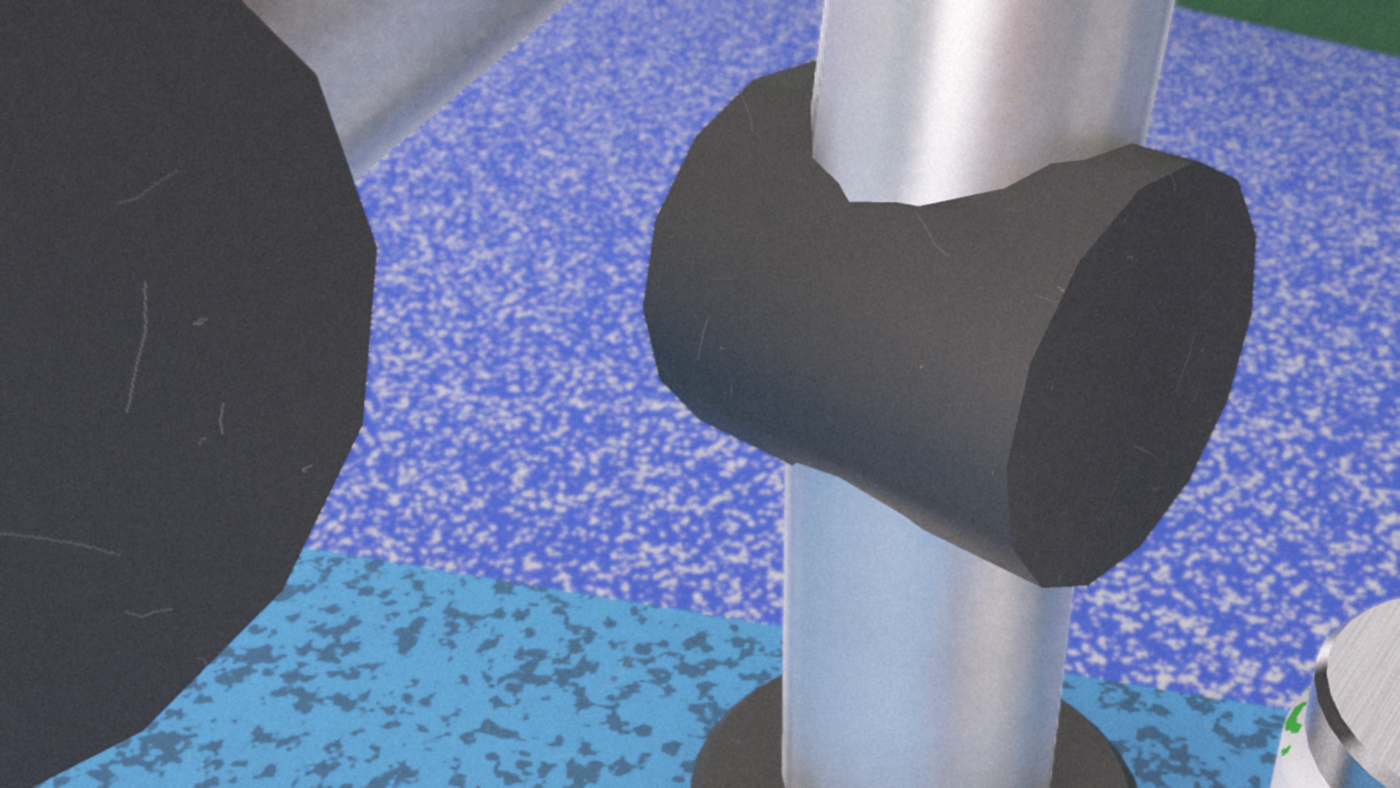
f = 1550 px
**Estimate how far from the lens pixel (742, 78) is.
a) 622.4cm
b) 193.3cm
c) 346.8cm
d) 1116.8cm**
c

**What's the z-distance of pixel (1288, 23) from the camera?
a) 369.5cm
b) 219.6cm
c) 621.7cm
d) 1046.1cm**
a

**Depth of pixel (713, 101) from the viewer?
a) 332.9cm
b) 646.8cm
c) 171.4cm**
a

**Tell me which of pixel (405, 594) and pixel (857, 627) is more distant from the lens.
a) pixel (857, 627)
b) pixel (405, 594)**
b

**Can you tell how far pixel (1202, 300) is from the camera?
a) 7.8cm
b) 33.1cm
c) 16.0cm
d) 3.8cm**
b

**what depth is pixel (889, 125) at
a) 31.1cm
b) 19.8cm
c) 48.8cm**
a

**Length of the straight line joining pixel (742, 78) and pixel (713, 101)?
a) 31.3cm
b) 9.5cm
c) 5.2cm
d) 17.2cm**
d

